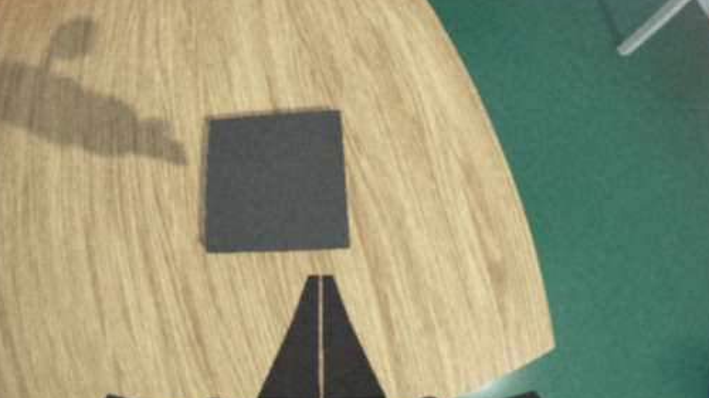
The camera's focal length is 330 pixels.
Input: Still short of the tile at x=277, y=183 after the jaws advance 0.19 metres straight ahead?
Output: No
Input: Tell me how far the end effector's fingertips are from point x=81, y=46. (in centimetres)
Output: Looks like 33.7 centimetres.
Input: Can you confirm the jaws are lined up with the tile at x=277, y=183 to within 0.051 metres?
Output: Yes
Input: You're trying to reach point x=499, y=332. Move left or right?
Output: Going by the photo, right.
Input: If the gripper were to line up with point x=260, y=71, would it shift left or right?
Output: Looks like left.
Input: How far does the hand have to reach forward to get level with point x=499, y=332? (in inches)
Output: Approximately 2.3 inches.
